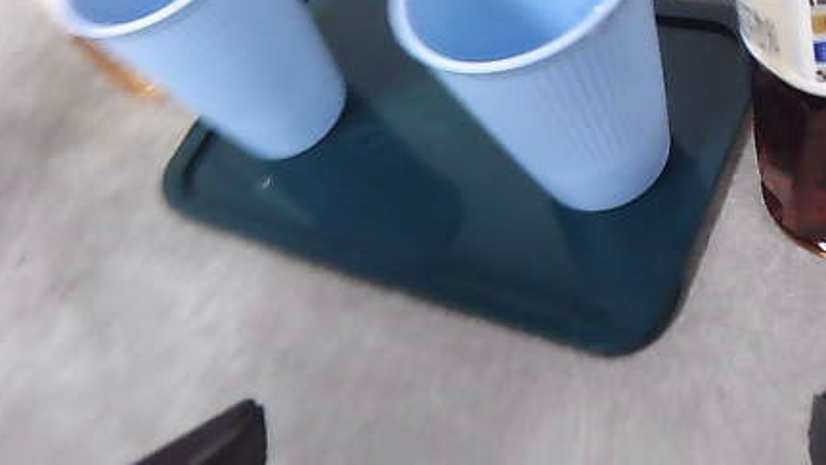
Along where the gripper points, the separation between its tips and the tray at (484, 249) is 8.7 in.
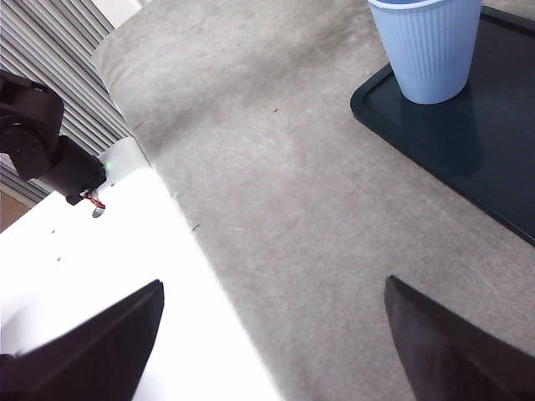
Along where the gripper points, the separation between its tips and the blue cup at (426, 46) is 7.7 in.
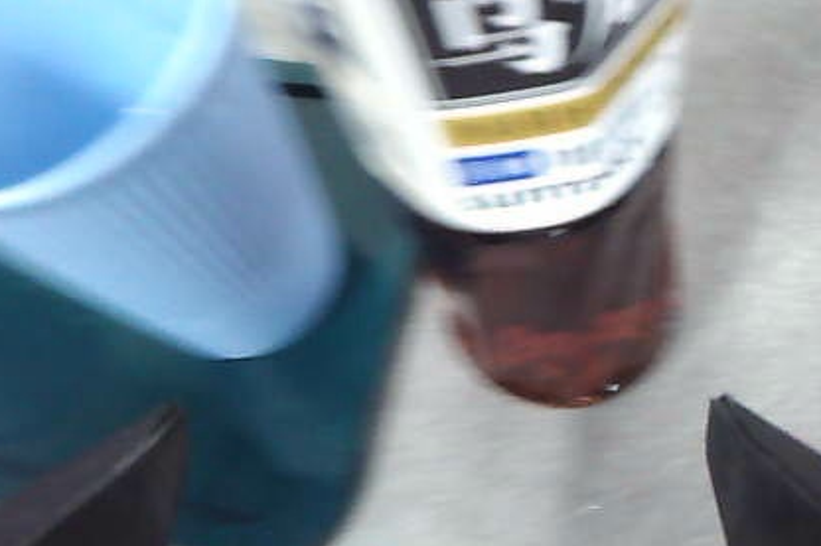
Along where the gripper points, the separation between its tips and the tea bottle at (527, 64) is 0.6 in.
